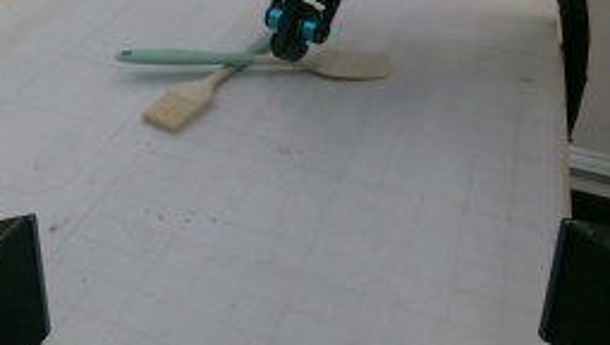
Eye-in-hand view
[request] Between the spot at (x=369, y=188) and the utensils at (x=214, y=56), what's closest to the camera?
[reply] spot at (x=369, y=188)
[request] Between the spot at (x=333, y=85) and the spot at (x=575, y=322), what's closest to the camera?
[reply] spot at (x=575, y=322)
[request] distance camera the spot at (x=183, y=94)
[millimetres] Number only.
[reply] 364
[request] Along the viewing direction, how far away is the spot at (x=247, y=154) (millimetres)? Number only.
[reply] 329
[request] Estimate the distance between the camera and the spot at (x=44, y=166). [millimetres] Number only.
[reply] 310
